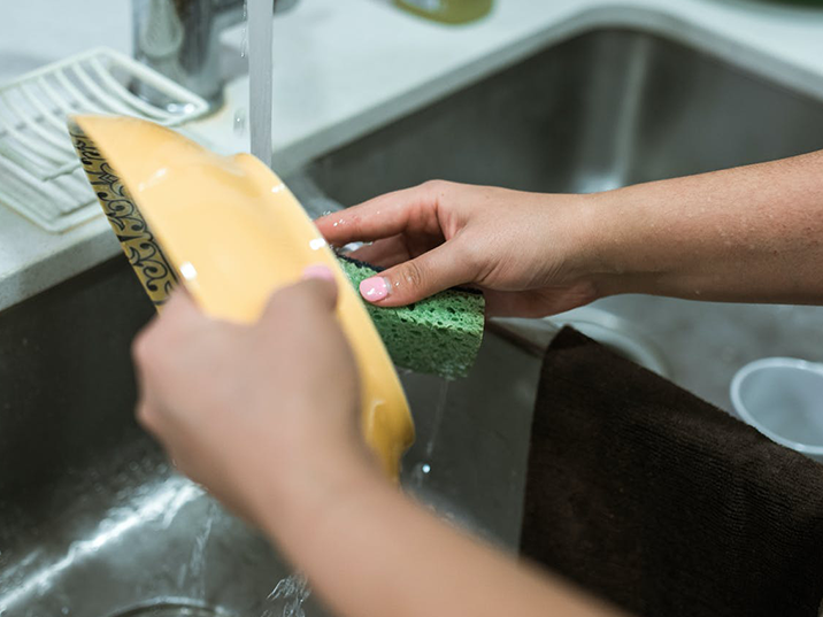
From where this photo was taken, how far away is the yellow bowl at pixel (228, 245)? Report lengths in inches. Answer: 24 inches.
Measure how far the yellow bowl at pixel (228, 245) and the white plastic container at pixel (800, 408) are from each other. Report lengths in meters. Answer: 0.56 meters.
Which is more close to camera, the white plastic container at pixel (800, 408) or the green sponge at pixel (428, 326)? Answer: The green sponge.
